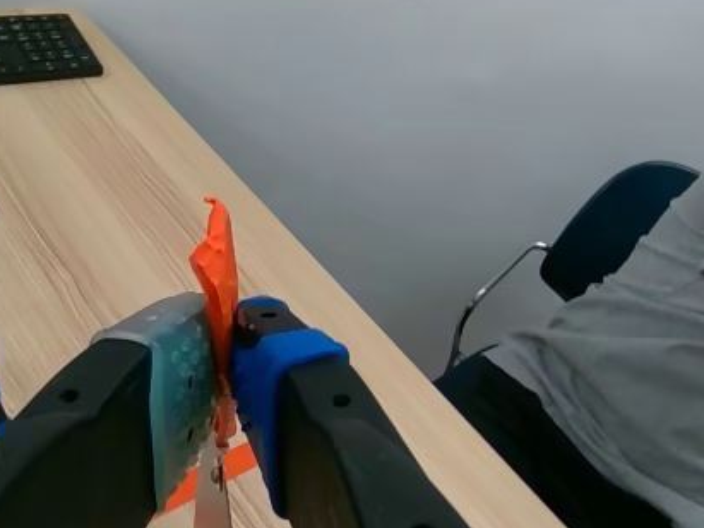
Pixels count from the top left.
**Question:** Does the spot at pixel (226, 360) appear closer to the camera than the spot at pixel (232, 474) in this picture?
(a) Yes
(b) No
**Answer:** (a)

**Question:** Which is the closer of the two, the spot at pixel (350, 261) or the spot at pixel (607, 426)?
(a) the spot at pixel (607, 426)
(b) the spot at pixel (350, 261)
**Answer:** (a)

**Question:** Of the spot at pixel (45, 306) and the spot at pixel (410, 258), which sits deeper in the scene?
(a) the spot at pixel (410, 258)
(b) the spot at pixel (45, 306)
**Answer:** (a)

